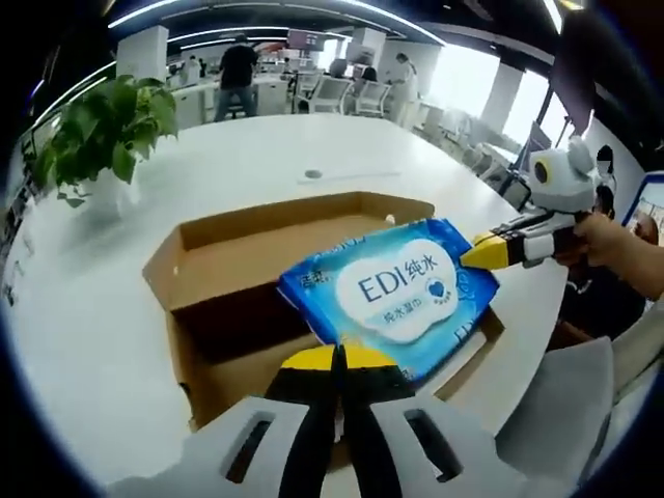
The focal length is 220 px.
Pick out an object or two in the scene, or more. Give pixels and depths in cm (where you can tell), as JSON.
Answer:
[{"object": "potted plant", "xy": [104, 130]}, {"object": "round cable port", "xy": [313, 173]}, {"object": "open cardboard shoe box", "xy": [208, 259], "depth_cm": 22.3}]

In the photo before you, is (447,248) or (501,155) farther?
(501,155)

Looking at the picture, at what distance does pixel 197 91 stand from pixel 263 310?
3.007 meters

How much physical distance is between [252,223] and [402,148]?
0.662 m

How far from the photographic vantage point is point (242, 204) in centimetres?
37.1

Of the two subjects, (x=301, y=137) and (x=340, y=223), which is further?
(x=301, y=137)

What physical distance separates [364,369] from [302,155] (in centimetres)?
56.8

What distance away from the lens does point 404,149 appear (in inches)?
29.14

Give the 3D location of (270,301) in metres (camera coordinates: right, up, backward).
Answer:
(-0.064, -0.049, -0.191)

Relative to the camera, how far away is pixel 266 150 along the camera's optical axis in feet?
1.775

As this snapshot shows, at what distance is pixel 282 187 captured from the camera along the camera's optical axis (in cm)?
42.8

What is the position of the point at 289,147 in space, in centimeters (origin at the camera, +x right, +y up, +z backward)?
(-14.4, 28.8, -57.6)

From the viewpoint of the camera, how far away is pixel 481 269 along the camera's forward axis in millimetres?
180

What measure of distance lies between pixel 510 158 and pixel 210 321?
269.7 centimetres

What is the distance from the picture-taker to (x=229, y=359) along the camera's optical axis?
19.4 cm

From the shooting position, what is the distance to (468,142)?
11.605 ft

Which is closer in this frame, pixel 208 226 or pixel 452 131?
pixel 208 226

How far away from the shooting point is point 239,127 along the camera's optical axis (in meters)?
0.677
